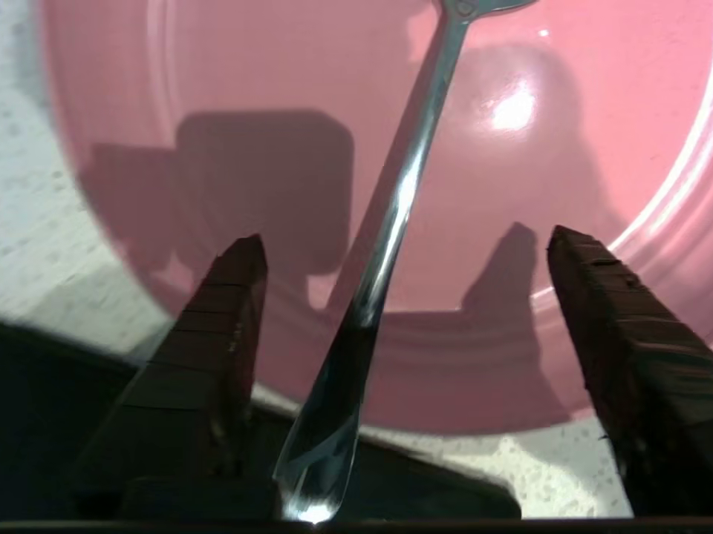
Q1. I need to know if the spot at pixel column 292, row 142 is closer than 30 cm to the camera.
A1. yep

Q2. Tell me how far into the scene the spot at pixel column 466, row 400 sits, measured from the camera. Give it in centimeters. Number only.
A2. 13.8

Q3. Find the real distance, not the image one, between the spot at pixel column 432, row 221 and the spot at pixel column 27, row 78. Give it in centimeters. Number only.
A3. 12.0

